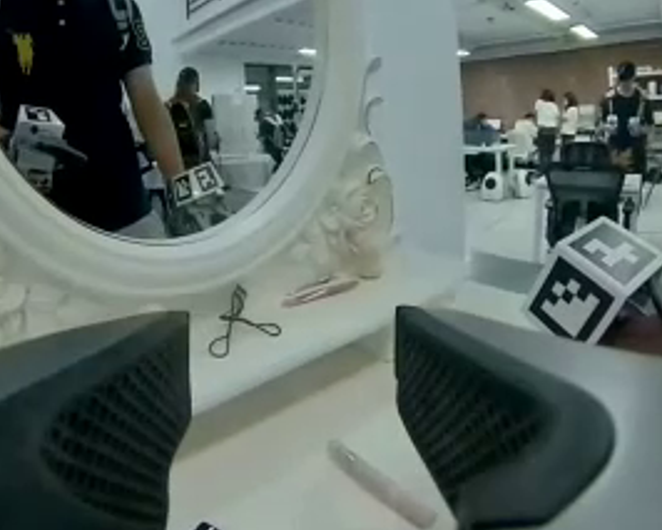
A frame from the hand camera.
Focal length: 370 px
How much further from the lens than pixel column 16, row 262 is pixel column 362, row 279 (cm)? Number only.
27.4
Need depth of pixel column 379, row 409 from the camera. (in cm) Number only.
45.1
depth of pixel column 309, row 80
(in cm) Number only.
50.0
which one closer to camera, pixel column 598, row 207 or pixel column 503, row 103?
pixel column 598, row 207
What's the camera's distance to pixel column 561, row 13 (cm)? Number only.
354.5
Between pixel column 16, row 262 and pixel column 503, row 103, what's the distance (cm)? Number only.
503.5
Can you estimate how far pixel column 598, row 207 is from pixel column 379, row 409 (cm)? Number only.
281.0
